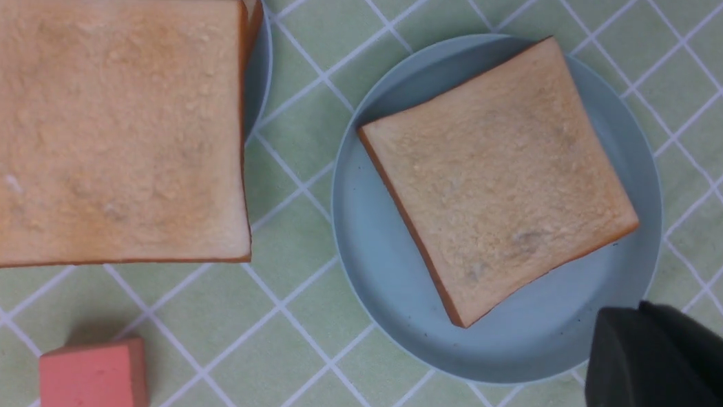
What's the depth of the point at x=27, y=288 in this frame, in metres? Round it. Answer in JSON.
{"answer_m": 0.30}
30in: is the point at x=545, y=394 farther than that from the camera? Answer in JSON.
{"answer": false}
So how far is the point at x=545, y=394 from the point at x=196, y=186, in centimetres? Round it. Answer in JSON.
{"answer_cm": 22}
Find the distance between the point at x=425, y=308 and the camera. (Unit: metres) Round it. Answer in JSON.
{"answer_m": 0.33}
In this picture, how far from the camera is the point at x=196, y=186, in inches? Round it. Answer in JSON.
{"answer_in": 11}
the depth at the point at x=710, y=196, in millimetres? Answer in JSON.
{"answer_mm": 371}
